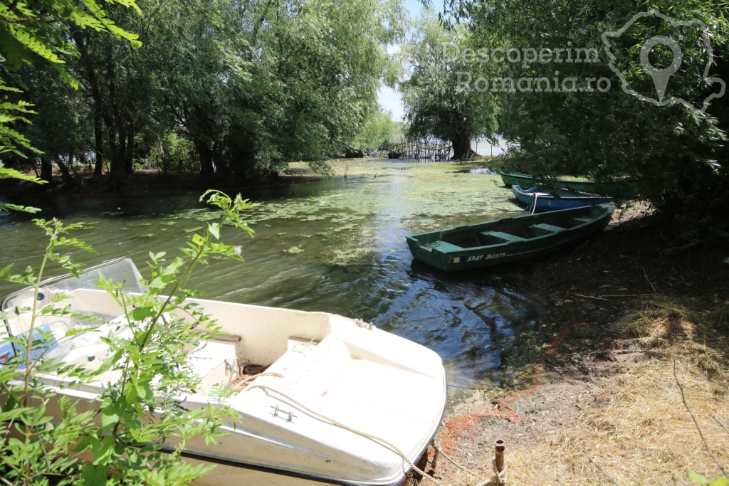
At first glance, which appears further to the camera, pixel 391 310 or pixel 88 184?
pixel 88 184

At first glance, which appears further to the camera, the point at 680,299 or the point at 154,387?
the point at 680,299

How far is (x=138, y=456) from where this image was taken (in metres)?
1.97

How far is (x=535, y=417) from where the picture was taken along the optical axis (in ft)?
16.5

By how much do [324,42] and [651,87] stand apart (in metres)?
16.5

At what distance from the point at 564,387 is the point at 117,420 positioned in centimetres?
505

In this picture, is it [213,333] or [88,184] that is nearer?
[213,333]

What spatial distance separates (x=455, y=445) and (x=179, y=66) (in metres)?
17.4

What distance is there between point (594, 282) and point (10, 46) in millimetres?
9001

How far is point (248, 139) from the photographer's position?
20609mm

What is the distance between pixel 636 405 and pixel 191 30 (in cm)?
1846

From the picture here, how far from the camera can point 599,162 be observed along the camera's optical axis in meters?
7.80

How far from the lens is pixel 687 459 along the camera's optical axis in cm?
382

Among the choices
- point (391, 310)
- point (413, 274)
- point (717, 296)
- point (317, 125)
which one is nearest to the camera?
point (717, 296)

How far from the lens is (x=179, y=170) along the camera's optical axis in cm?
2645

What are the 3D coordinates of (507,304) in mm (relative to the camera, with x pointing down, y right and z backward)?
(1112, 2606, -8578)

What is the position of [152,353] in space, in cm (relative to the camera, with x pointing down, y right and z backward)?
(47, -90, -201)

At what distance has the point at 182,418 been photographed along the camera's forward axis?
6.82 feet

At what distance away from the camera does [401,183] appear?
24656mm

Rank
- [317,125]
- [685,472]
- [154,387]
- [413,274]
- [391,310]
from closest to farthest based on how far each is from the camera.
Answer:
[154,387]
[685,472]
[391,310]
[413,274]
[317,125]

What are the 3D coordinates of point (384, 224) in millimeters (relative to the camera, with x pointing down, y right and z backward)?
(-586, 643, -14953)

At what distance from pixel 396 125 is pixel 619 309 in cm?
4028

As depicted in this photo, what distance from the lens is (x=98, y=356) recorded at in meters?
4.79
